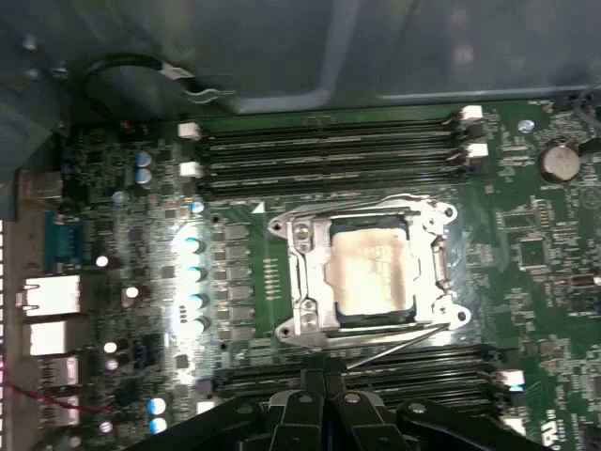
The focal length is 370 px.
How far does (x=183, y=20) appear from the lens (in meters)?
0.136

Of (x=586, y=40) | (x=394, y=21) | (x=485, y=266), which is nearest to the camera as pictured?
(x=394, y=21)

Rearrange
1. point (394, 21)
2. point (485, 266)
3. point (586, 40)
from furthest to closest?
point (485, 266), point (586, 40), point (394, 21)

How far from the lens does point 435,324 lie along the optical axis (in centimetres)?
19.5

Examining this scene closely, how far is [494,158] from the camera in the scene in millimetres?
211

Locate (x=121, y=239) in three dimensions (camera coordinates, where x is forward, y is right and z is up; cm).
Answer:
(19.7, -9.6, -0.5)

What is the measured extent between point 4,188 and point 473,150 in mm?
223

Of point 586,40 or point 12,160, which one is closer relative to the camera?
point 12,160

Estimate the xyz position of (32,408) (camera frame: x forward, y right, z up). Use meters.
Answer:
(0.165, -0.121, -0.080)

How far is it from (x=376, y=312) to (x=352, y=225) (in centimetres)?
4.6

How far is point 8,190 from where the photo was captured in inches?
6.40

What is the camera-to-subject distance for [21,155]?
0.485ft

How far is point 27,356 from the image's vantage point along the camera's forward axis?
16.3cm

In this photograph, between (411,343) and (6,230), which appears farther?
(411,343)

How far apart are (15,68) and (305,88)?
4.86 inches

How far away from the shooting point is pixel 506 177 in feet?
0.690

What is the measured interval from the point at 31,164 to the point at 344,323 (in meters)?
0.172

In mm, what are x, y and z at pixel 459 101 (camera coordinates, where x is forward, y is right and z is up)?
(213, 92, 74)

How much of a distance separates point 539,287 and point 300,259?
134 mm

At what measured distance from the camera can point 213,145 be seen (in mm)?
201

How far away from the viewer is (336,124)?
0.206m

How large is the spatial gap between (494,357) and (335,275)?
8.9cm
